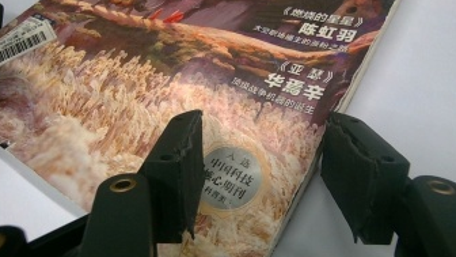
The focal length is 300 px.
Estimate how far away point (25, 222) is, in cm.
11.0
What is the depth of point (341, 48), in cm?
11.7
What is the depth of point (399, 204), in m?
0.066
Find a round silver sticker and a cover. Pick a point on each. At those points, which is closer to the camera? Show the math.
Round silver sticker: pixel (232, 172), depth ≈ 9.4 cm
Cover: pixel (235, 40), depth ≈ 13.1 cm
Compare the depths: 9.4 < 13.1
Closer: round silver sticker
